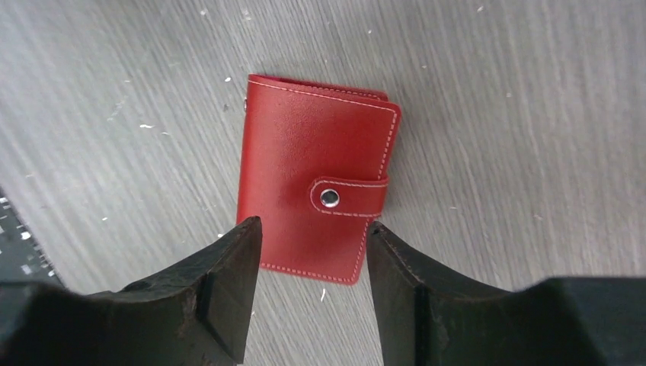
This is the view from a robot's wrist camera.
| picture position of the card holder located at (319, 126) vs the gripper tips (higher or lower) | higher |
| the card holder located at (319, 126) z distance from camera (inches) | 6 |
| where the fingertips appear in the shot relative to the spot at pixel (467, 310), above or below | above |
